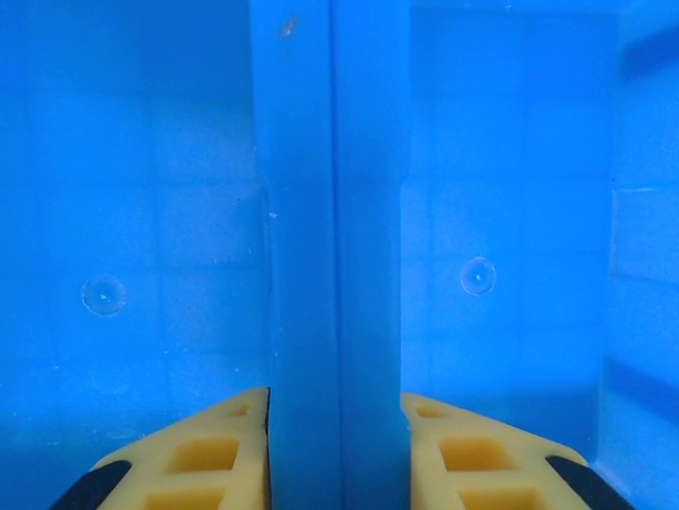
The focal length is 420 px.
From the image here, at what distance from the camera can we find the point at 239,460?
0.201 ft

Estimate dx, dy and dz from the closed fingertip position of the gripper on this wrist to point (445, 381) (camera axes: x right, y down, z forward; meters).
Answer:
(0.032, 0.002, 0.030)

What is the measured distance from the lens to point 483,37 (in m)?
0.11

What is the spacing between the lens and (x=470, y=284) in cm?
12.0

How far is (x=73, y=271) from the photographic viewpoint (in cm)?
11.0

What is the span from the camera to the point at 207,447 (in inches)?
2.56

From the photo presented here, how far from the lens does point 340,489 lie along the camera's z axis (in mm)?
62

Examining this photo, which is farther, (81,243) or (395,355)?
(81,243)

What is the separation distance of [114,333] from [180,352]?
0.02 meters

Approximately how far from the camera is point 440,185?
115 millimetres

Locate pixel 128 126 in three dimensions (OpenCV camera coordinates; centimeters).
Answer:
(-5.3, -3.3, 10.6)

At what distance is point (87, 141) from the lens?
10.6 cm

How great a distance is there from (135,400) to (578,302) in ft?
0.43

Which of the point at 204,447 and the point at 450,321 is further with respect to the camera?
the point at 450,321

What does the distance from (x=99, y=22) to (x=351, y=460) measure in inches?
4.53

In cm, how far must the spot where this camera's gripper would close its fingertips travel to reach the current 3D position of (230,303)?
4.2

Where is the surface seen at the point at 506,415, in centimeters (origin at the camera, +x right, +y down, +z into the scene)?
(5.3, 4.9, 12.6)

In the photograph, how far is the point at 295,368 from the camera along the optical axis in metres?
0.06

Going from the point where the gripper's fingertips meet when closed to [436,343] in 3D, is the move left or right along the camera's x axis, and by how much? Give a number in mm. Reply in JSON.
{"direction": "right", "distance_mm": 29}

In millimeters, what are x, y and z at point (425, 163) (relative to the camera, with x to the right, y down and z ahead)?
(25, -25, 114)

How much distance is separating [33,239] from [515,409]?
14.4cm

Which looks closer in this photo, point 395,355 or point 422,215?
point 395,355

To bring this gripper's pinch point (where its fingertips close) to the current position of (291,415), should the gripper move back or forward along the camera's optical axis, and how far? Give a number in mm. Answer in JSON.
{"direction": "back", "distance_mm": 33}

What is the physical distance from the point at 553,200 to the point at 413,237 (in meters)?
0.04

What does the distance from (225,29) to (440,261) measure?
0.08 metres
